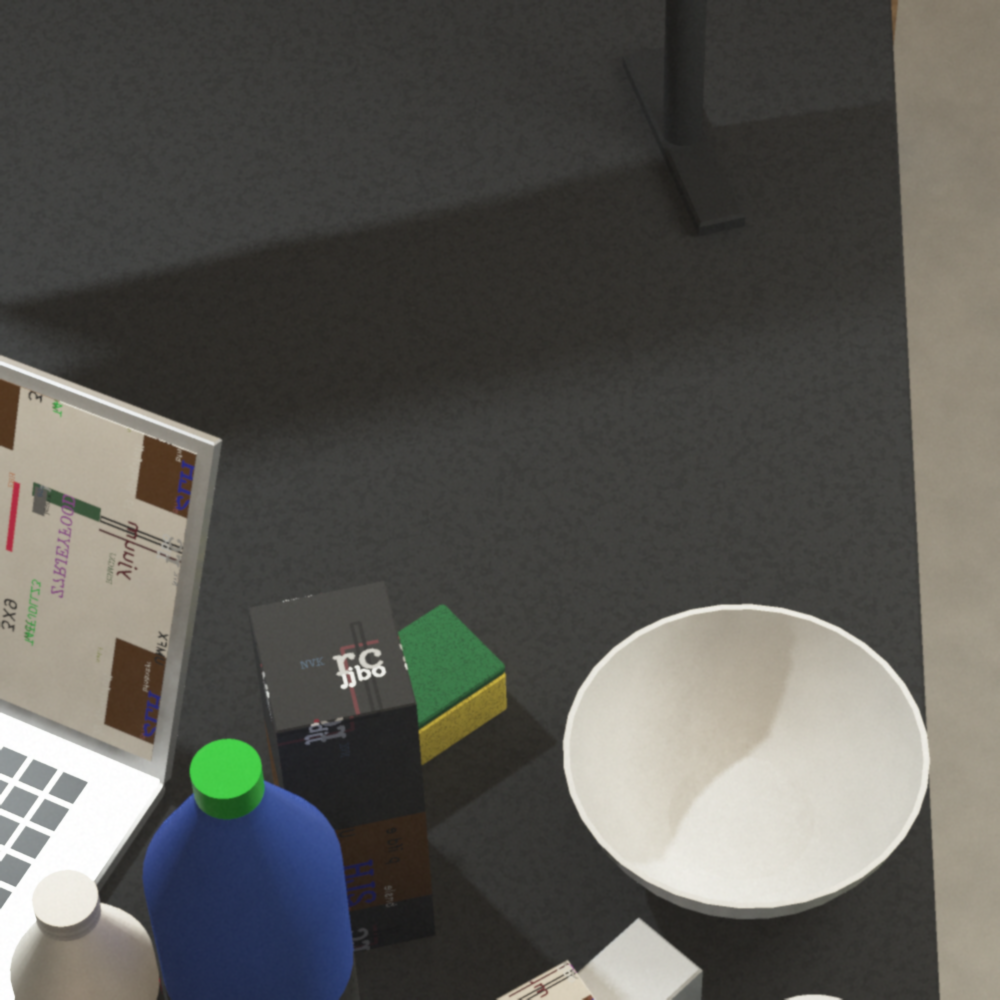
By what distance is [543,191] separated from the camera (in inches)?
76.41

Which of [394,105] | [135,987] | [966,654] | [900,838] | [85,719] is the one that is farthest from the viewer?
[966,654]

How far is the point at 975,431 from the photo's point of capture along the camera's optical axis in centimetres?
292.3

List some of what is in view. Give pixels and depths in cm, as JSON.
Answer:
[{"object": "bowl", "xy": [746, 760], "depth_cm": 166.5}]

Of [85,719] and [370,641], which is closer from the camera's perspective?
[370,641]

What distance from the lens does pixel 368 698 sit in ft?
4.742

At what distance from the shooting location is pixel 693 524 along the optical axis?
177.2 cm

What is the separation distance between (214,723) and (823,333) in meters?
0.447

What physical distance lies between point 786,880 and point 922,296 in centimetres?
149.5

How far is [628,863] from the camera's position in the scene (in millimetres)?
1553

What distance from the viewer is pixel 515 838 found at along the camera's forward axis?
1.643 meters

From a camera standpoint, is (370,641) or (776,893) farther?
(776,893)

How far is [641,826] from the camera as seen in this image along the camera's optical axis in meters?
1.634

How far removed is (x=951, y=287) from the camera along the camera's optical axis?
119.63 inches

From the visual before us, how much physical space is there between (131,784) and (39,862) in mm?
66

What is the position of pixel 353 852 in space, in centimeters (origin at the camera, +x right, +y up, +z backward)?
(-7.2, -17.4, -152.8)

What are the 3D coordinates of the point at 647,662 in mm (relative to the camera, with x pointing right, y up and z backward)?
(79, -87, -1653)

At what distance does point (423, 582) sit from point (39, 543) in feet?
0.765
